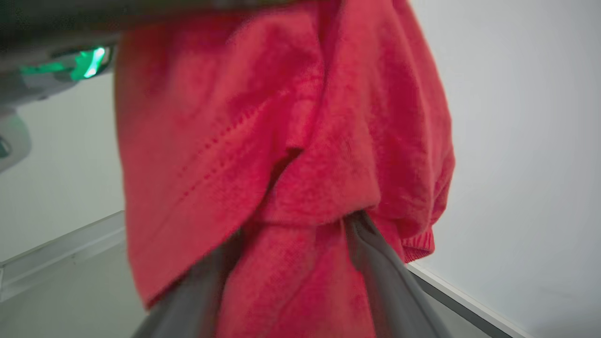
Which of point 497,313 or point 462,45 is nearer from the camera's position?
point 462,45

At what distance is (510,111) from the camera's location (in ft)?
1.18

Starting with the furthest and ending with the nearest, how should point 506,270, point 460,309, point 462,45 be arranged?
point 460,309
point 506,270
point 462,45

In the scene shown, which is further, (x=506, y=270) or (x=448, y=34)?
(x=506, y=270)

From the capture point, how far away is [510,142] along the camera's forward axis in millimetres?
378

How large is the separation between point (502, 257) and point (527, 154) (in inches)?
9.08

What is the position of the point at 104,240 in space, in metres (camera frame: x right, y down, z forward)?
(-0.512, 0.140, 0.593)

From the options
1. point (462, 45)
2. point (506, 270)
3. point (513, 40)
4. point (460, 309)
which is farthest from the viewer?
point (460, 309)

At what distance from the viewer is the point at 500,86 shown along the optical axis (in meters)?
0.36

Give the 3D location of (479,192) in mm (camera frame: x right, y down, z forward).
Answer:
(370, 8, 449)

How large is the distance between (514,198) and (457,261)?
0.707 feet

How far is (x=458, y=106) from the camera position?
416 mm

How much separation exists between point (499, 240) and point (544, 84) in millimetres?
305

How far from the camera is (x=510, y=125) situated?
1.211ft

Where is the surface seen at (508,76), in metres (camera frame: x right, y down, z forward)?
(0.339, -0.179, 0.345)

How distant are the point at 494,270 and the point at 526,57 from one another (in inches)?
16.85

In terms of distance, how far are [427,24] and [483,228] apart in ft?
1.39

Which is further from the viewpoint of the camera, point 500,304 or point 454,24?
point 500,304

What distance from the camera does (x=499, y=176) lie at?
1.350ft

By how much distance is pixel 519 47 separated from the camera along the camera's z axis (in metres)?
0.32

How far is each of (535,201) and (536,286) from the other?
7.66 inches

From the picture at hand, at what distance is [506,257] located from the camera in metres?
0.46

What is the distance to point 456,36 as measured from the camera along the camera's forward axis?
1.226ft
